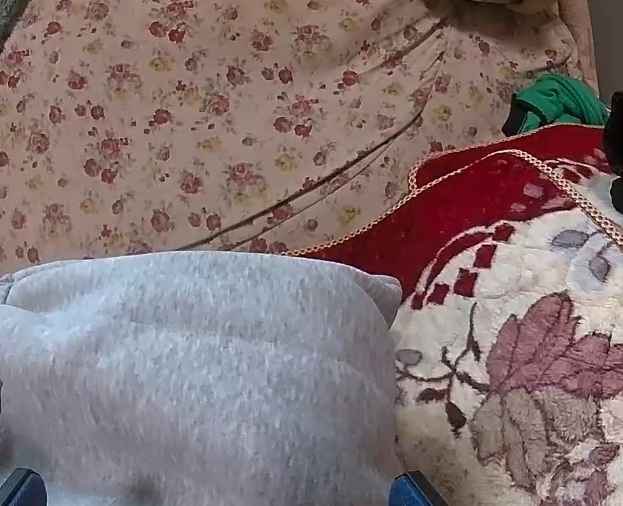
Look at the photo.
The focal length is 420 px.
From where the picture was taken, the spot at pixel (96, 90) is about 497 millimeters away.
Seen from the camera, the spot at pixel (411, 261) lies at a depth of 440 millimeters.
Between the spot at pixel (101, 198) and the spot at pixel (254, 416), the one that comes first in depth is the spot at pixel (254, 416).
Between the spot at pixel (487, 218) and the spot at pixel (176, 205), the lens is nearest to the spot at pixel (487, 218).
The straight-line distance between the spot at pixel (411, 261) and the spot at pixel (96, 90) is 464 millimeters.
